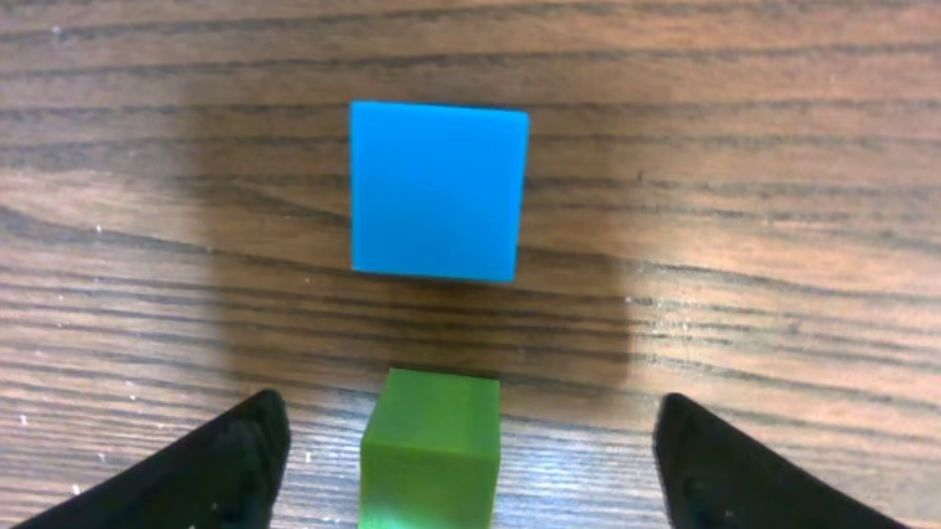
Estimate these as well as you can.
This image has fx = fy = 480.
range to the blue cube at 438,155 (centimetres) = 7.5
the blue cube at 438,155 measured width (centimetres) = 2.7
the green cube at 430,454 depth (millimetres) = 88
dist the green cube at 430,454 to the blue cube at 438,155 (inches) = 2.1
